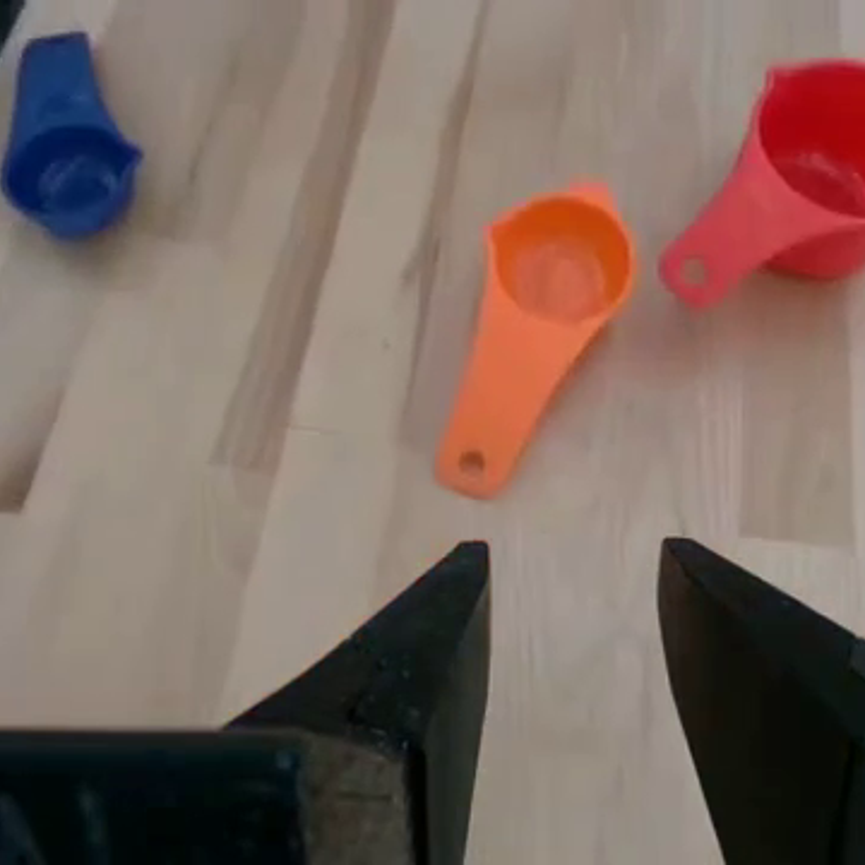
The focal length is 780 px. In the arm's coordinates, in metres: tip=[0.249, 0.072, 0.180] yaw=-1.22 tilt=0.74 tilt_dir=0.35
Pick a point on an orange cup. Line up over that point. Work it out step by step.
Orange cup: at (541, 303)
Where the gripper would land: (523, 680)
Gap right in the picture: about 0.009 m
Gap up in the picture: about 0.154 m
Picture right, in the arm's axes = (cos(yaw), sin(yaw)) = (cos(-1.22), sin(-1.22)) = (0.344, -0.939)
Picture up, in the arm's axes = (-sin(yaw), cos(yaw)) = (0.939, 0.344)
Move = gap right * picture right + gap up * picture up = 0.009 * (0.344, -0.939) + 0.154 * (0.939, 0.344) = (0.148, 0.045) m
New position = tip + move = (0.249, 0.072) + (0.148, 0.045) = (0.397, 0.117) m
Length of the move = sqrt(0.148^2 + 0.045^2) = 0.155 m
Already lined up (within 0.02 m)? 0.155 >= 0.02, so no
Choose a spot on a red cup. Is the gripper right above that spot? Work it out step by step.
Red cup: at (834, 157)
Where the gripper would land: (523, 680)
Gap right in the picture: about 0.149 m
Gap up in the picture: about 0.234 m
Picture right, in the arm's axes = (cos(yaw), sin(yaw)) = (cos(-1.22), sin(-1.22)) = (0.344, -0.939)
Picture up, in the arm's axes = (-sin(yaw), cos(yaw)) = (0.939, 0.344)
Move = gap right * picture right + gap up * picture up = 0.149 * (0.344, -0.939) + 0.234 * (0.939, 0.344) = (0.271, -0.059) m
New position = tip + move = (0.249, 0.072) + (0.271, -0.059) = (0.520, 0.013) m
Length of the move = sqrt(0.271^2 + (-0.059)^2) = 0.277 m
Lined up (within 0.02 m)? 0.277 >= 0.02, so no
